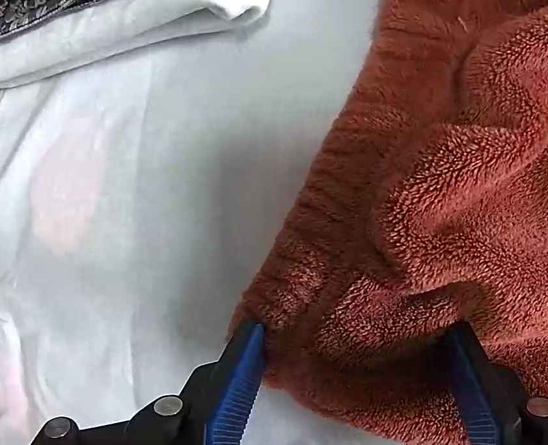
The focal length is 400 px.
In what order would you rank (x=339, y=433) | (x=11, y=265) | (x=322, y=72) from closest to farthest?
(x=339, y=433) → (x=322, y=72) → (x=11, y=265)

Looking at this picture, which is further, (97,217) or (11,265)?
(11,265)

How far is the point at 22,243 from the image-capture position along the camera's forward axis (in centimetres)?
19.9

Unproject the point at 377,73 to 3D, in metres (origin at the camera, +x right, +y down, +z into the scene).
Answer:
(0.036, -0.055, 0.136)

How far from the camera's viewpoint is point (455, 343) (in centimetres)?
9.5

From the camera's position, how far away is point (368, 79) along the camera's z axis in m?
0.137

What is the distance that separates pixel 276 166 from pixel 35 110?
0.518 ft

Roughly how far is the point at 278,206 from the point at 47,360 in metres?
0.152

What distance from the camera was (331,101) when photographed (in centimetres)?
14.8

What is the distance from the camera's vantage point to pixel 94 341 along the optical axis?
0.168 m

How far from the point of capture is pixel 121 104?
175 mm

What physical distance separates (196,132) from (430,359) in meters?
0.123

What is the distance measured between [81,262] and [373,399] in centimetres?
14.4

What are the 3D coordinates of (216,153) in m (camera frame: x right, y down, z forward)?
(-0.023, -0.027, 0.158)

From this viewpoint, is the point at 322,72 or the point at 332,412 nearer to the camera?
the point at 332,412

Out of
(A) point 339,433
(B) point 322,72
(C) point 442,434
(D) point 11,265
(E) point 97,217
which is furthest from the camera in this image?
(D) point 11,265

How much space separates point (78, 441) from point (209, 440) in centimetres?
3.1

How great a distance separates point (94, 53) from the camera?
0.612ft

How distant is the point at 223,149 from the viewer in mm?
158

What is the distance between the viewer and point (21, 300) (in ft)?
0.635

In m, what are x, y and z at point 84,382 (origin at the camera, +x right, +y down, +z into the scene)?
(-0.096, 0.075, 0.169)

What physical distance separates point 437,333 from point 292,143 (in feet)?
0.286

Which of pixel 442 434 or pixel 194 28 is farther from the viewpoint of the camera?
pixel 194 28
